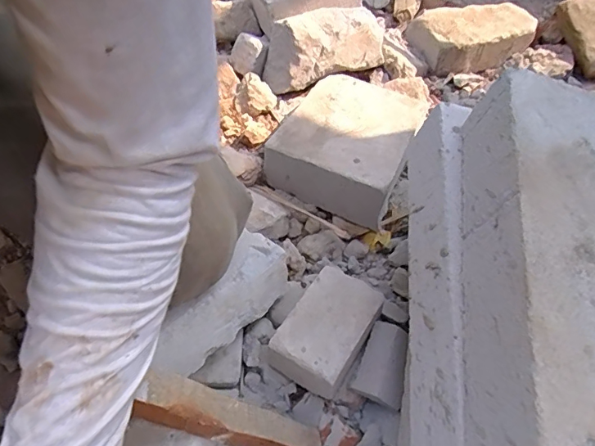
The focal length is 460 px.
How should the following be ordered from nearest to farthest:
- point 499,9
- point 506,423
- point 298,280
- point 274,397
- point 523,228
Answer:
point 506,423 → point 523,228 → point 274,397 → point 298,280 → point 499,9

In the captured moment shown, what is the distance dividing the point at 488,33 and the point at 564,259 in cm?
66.2

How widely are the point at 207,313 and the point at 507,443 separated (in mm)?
271

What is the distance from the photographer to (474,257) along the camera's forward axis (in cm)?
33.9

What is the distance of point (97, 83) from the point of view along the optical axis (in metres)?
0.22

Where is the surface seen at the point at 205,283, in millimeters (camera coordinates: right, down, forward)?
(-78, 52, 394)

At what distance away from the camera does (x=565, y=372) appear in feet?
0.78

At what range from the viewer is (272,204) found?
580mm

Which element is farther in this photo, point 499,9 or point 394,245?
point 499,9

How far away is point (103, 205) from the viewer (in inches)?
10.30

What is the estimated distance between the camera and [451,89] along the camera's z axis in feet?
2.61

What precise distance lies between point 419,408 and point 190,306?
0.21 meters

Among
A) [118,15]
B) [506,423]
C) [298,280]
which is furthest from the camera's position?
[298,280]

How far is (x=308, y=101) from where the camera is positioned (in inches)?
25.75

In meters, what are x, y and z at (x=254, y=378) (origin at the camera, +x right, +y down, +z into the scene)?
(-0.047, 0.171, 0.507)

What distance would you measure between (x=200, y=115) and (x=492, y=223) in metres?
0.22

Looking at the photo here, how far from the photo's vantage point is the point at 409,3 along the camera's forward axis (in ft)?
2.98

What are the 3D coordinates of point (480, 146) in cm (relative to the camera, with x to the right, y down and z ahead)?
(15.5, -6.4, 38.1)

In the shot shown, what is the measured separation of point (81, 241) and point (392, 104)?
0.50 meters

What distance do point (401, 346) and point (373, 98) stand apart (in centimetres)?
36.3

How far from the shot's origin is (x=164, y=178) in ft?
0.88

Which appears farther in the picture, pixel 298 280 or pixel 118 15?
pixel 298 280

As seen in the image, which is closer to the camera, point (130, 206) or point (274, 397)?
point (130, 206)
